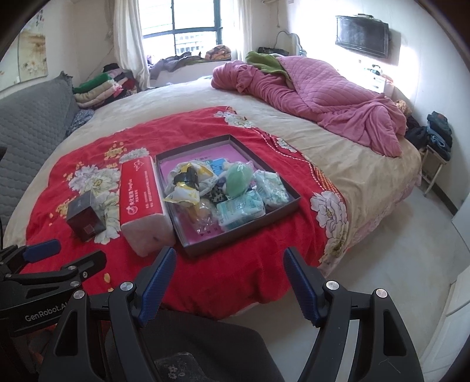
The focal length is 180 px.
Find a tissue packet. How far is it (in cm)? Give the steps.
Position in the image: (238, 211)
Edges: (218, 219), (262, 200)
Span in the image = sqrt((262 - 218)^2 + (219 - 200)^2) = 48 px
Physical span: about 7.7 cm
Depth = focal length * physical span / span in the image = 180 * 7.7 / 48 = 28.9 cm
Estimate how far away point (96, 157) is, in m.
0.531
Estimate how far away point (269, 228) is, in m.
0.309
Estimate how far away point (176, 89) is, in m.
1.283
